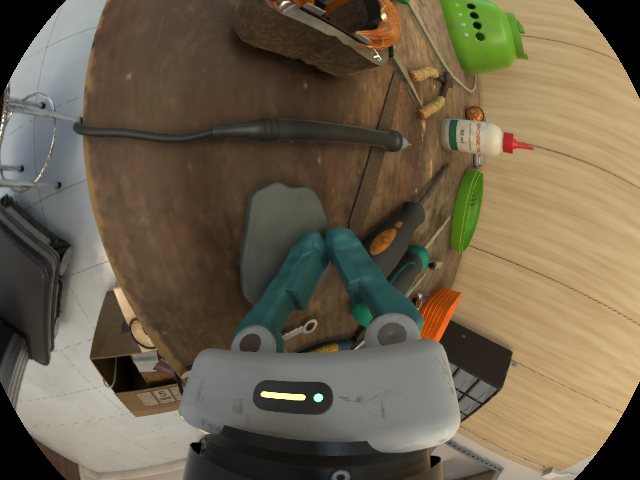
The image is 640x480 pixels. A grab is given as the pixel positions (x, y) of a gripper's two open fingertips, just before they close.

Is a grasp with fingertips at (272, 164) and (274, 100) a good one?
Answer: Yes

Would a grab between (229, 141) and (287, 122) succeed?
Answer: No

